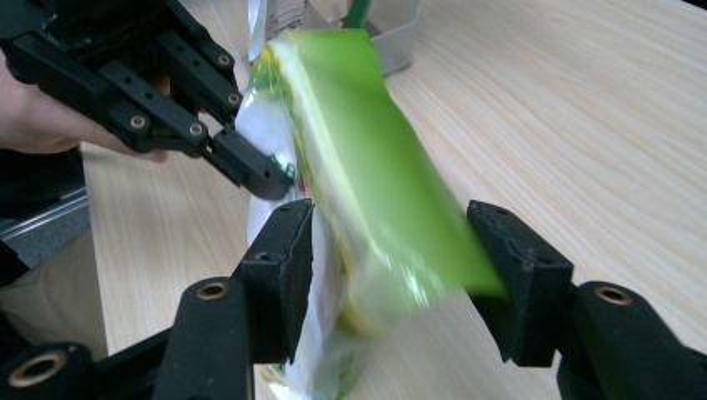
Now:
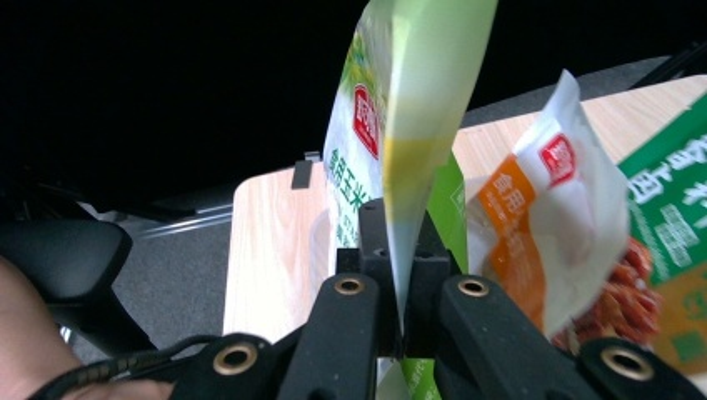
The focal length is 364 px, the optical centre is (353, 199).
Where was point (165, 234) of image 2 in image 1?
[30, 229]
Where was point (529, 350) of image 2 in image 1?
on the gripper
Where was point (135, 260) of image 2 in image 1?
out of view
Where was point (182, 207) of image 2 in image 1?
[40, 197]
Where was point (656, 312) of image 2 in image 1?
out of view
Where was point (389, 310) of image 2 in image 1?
on the gripper
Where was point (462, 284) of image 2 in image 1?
on the gripper
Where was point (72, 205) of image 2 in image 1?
out of view
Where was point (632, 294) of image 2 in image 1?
out of view
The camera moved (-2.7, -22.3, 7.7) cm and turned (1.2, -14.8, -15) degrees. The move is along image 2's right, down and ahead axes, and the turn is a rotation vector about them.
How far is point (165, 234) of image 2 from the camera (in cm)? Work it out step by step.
Match in image 1: (30, 229)
Lens distortion: small
With the camera's turn undone = (30, 229) rotated by (-1.2, 14.8, 15) degrees = (170, 171)
Shift in y = 171 - 234 = -63 px
Pixels from centre = 171 - 199 = -28 px
Depth = (focal length × move down - pixels from centre × move ahead) / shift = (364 × (-22.3) - (-28) × 7.7) / (-63) = (-8117.2 - (-215.6)) / (-63) = -7901.6 / (-63) = 125.4 cm
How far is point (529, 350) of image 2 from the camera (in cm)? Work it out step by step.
Match in image 1: it moves with the camera, so can't triangulate
Depth by eye ≈ 5.4 cm
